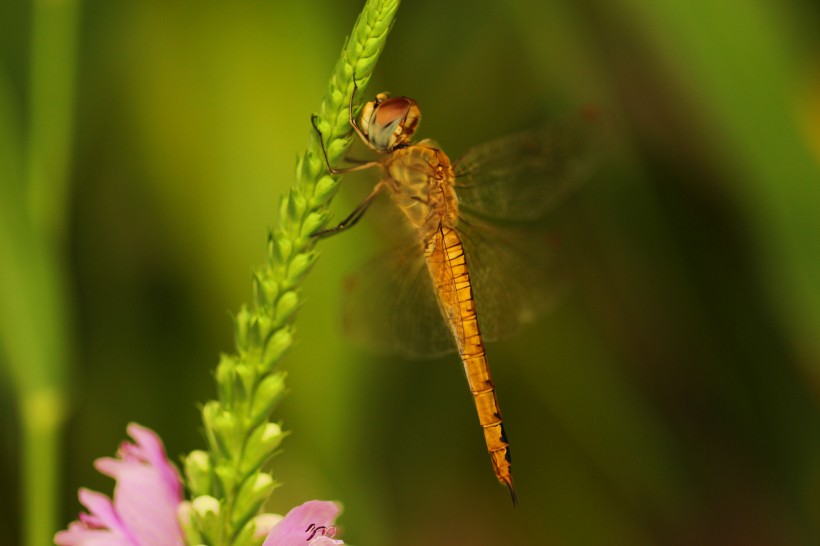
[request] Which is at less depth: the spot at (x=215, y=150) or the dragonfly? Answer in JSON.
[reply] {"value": "dragonfly"}
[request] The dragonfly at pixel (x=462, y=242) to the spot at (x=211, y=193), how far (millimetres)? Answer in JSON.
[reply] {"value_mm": 44}
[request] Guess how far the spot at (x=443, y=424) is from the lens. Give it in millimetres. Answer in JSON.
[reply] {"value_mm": 206}
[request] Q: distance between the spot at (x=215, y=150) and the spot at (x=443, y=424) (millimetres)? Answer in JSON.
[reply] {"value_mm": 60}
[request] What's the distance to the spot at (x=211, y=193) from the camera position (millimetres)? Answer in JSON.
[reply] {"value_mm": 172}
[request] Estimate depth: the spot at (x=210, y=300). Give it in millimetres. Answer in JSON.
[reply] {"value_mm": 174}
